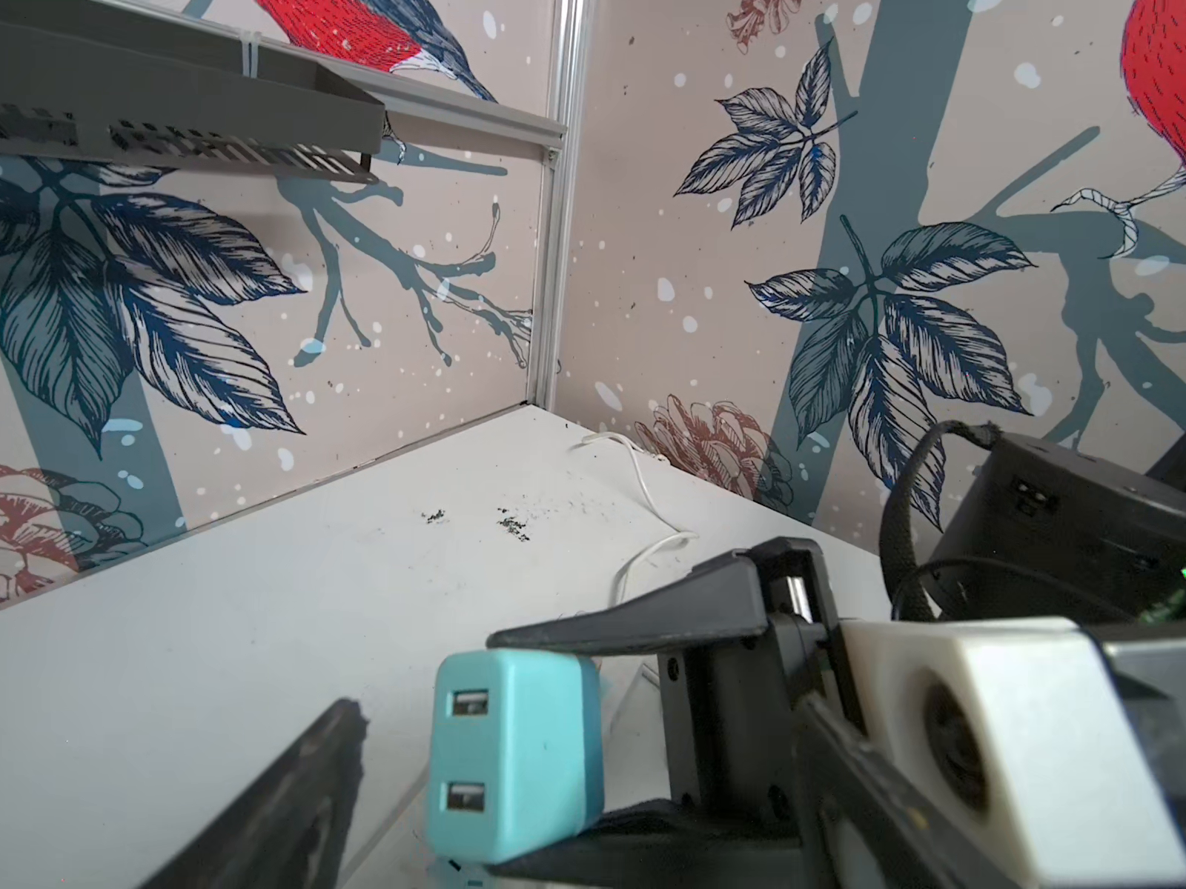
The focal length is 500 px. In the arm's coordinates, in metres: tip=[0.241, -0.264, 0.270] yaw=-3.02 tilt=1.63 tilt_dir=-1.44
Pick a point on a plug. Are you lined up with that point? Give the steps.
Plug: at (513, 750)
Where the gripper would land if lowered vertically: (549, 882)
Error right in the picture ≈ -0.011 m
Error up in the picture ≈ 0.012 m
Picture right, in the arm's axes = (cos(yaw), sin(yaw)) = (cos(-3.02), sin(-3.02)) = (-0.993, -0.121)
Picture up, in the arm's axes = (-sin(yaw), cos(yaw)) = (0.121, -0.993)
Move = error right × picture right + error up × picture up = -0.011 × (-0.993, -0.121) + 0.012 × (0.121, -0.993) = (0.012, -0.011) m
New position = tip + move = (0.241, -0.264) + (0.012, -0.011) = (0.253, -0.275) m
Distance to move = √(0.012² + (-0.011)²) = 0.016 m
Lined up (within 0.02 m)? 0.016 < 0.02, so yes
